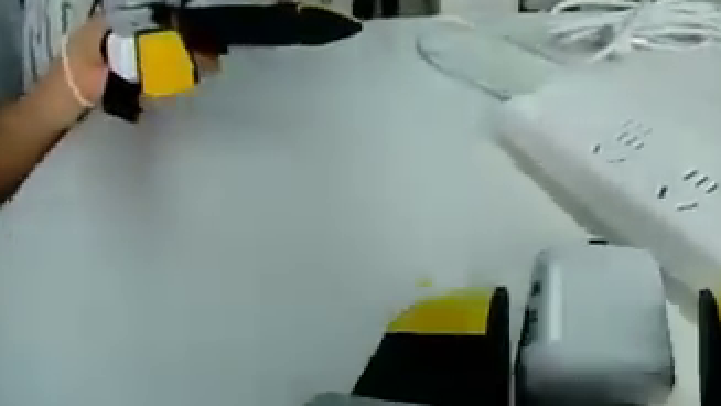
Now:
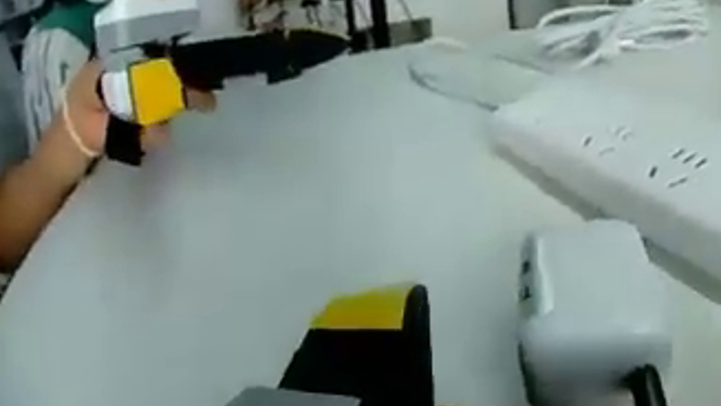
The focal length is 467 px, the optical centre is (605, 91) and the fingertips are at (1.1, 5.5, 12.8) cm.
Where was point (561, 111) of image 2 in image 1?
[570, 109]
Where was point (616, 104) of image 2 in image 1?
[625, 108]
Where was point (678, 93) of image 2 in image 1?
[687, 103]
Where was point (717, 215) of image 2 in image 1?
out of view
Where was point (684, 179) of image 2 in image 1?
[695, 204]
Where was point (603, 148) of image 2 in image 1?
[612, 158]
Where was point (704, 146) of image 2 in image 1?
[715, 171]
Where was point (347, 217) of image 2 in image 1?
[345, 201]
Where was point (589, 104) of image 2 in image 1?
[599, 104]
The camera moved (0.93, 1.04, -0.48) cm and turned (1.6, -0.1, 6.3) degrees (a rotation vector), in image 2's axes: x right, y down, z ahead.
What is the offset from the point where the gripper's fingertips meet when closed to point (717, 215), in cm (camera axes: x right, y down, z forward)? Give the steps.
In image 1: out of view, so can't triangulate
Depth ≈ 16.1 cm
Right of the camera ≈ 4.0 cm
Down from the camera ≈ 4.5 cm
From the fingertips = (right, down, depth) − fingertips = (4.0, 4.5, 16.1) − (1.1, 5.5, 12.8) = (2.9, -1.0, 3.3) cm
Would the fingertips close on that exact spot? no
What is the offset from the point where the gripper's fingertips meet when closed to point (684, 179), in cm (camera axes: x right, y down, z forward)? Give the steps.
In image 1: (695, 204)
Lens distortion: small
With the camera's turn undone = (695, 204) rotated by (-1.6, 0.1, -6.3) degrees = (709, 207)
Disparity in y = 207 − 179 = 28 px
Pixels from centre = 207 − 91 = 116 px
Depth = (focal length × move down − pixels from centre × move ahead) ÷ disparity = (467 × 1.04 − 116 × (-0.48)) ÷ 28 = (485.68 − (-55.68)) ÷ 28 = 541.36 ÷ 28 = 19.3 cm
Right of the camera = (x − centre x) × depth ÷ focal length = (684 − 605) × 19.3 ÷ 467 = 3.3 cm
Down from the camera = (y − centre y) × depth ÷ focal length = (179 − 91) × 19.3 ÷ 467 = 3.6 cm
From the fingertips = (right, down, depth) − fingertips = (3.3, 3.6, 19.3) − (1.1, 5.5, 12.8) = (2.2, -1.9, 6.5) cm
Would the fingertips close on that exact spot? no
